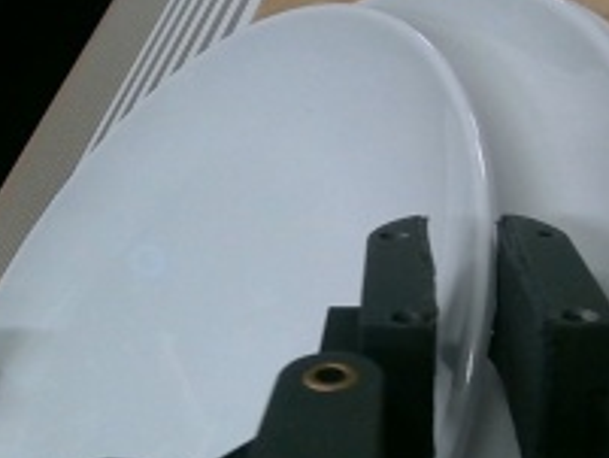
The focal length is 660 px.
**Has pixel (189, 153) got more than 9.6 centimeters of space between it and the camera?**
Yes.

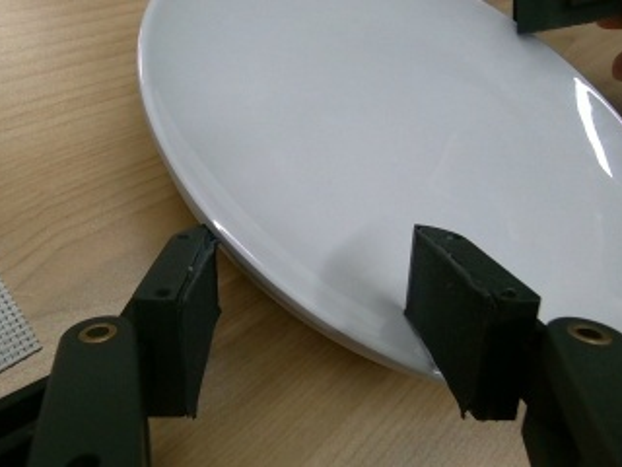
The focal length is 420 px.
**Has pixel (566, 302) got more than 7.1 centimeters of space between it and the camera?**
Yes.

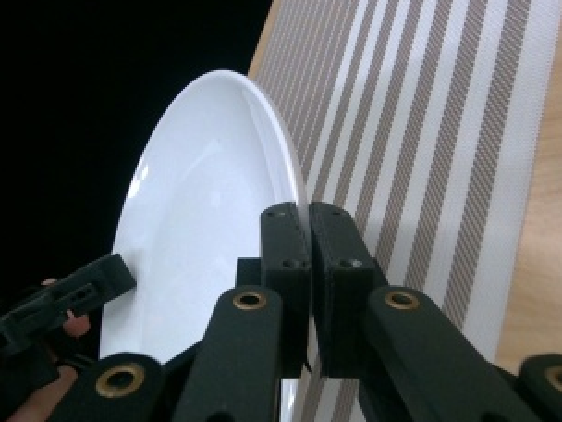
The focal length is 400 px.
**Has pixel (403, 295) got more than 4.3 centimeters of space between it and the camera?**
Yes.

